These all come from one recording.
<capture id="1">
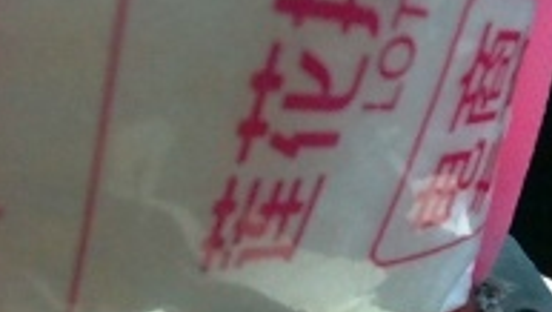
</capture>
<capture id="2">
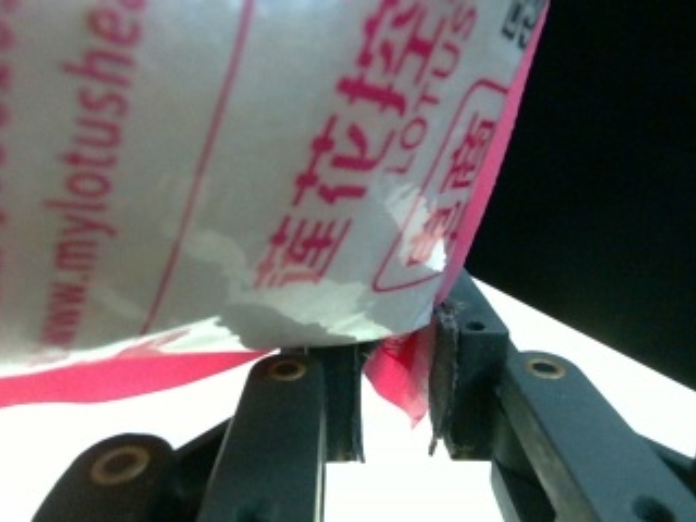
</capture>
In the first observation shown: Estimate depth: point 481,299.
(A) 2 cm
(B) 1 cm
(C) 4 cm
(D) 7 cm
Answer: (D)
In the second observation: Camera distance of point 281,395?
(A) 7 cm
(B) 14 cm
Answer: (A)
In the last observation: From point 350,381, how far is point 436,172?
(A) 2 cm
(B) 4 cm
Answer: (B)
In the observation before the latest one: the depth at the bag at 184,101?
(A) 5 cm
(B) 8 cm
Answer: (A)
